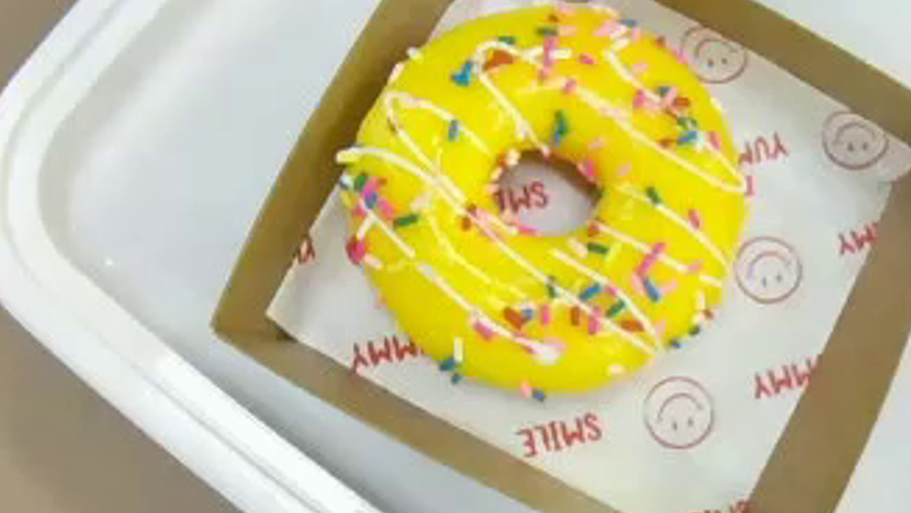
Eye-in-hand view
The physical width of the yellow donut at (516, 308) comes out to 0.09 meters.
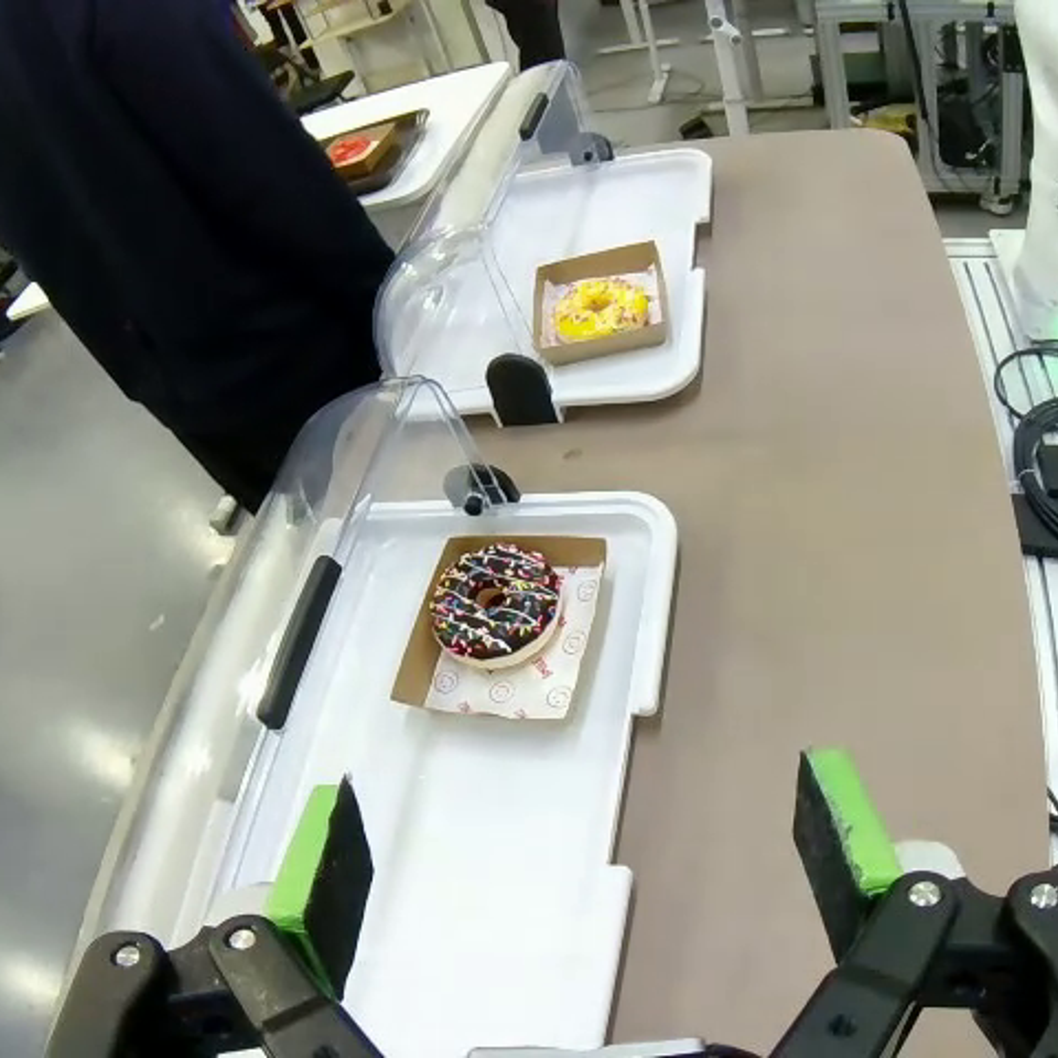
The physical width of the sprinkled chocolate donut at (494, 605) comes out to 0.09 meters.
